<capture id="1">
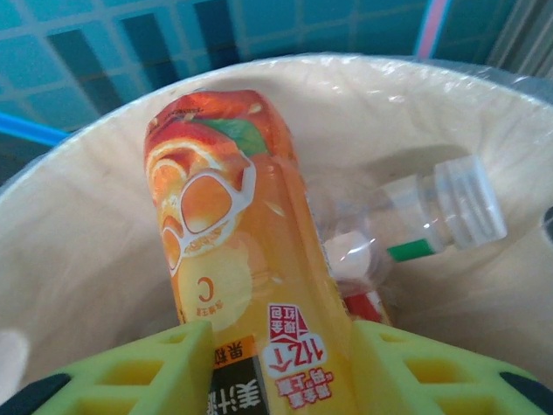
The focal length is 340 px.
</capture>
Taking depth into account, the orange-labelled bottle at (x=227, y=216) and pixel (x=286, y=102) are 0.09 m apart.
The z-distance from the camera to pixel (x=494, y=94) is 0.14 m.
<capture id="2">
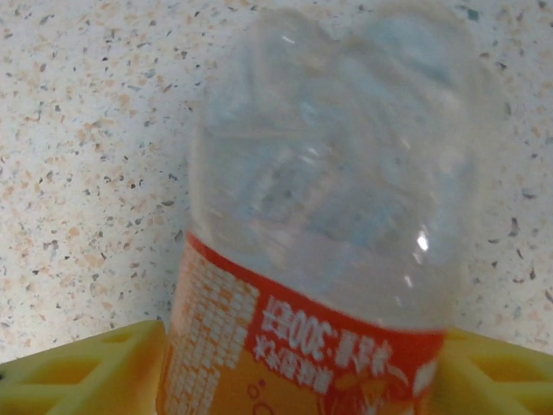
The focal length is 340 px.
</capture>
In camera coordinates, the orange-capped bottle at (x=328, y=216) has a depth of 0.10 m.
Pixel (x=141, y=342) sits 0.08 m from the camera.
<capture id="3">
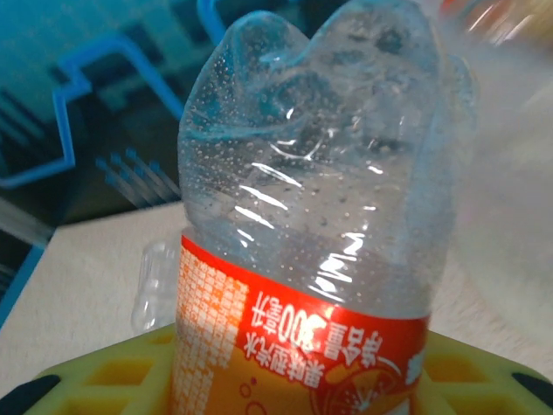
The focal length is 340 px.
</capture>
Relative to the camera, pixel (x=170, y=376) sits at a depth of 0.06 m.
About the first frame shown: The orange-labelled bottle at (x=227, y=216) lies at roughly 0.11 m from the camera.
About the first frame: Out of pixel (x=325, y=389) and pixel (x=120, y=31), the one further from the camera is pixel (x=120, y=31).
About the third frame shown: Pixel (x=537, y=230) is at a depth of 0.35 m.
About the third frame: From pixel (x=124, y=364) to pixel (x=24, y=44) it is 0.53 m.
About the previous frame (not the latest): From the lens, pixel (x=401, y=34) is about 0.11 m away.
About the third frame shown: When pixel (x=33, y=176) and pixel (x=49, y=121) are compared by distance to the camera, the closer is pixel (x=49, y=121).
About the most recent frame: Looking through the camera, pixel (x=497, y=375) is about 0.06 m away.
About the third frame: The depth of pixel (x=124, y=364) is 0.07 m.
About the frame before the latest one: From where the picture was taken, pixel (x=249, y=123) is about 0.11 m away.
